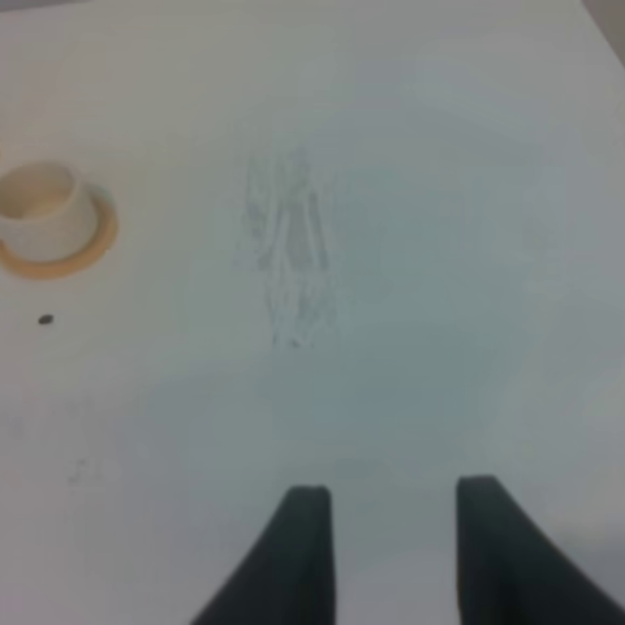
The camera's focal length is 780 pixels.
Panning which way, right or left, would bring the white teacup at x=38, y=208 through the centre of the view before it exits? Left
What sign is the white teacup's horizontal offset from centre if rightward counts as positive, negative or positive? Negative
